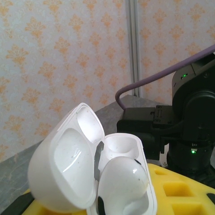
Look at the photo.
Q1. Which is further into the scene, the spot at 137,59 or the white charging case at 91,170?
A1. the spot at 137,59

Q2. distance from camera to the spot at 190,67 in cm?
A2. roughly 18.7 centimeters

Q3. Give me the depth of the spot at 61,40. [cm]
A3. roughly 58.2 centimeters

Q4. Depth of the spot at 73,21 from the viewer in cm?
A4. roughly 59.5 centimeters

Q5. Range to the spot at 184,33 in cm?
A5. roughly 63.2 centimeters

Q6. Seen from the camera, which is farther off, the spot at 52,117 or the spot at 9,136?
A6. the spot at 52,117

